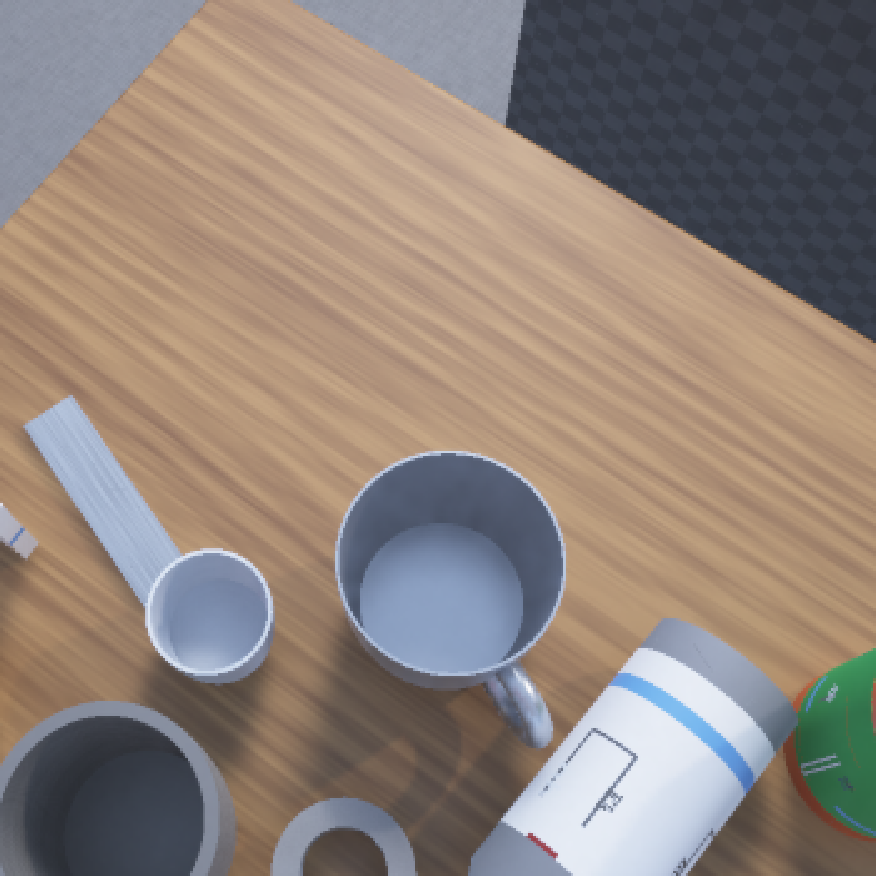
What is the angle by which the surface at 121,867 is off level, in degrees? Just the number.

0

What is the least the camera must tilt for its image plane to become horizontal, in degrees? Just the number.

19

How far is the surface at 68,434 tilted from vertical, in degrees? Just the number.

90

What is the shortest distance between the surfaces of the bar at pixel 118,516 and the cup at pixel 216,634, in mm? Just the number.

3

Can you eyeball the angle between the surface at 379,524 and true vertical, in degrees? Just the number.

8

